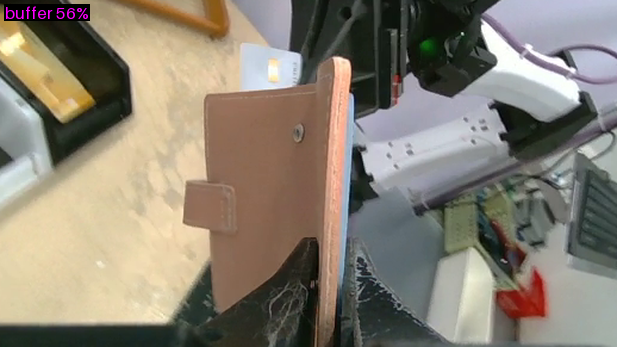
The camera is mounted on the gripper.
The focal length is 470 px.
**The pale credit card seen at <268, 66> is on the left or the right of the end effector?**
Compared with the jaws, the pale credit card seen at <268, 66> is off to the left.

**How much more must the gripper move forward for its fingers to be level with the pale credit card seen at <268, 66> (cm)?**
The remaining forward travel before the fingers are even with the pale credit card seen at <268, 66> is 12.1 centimeters.

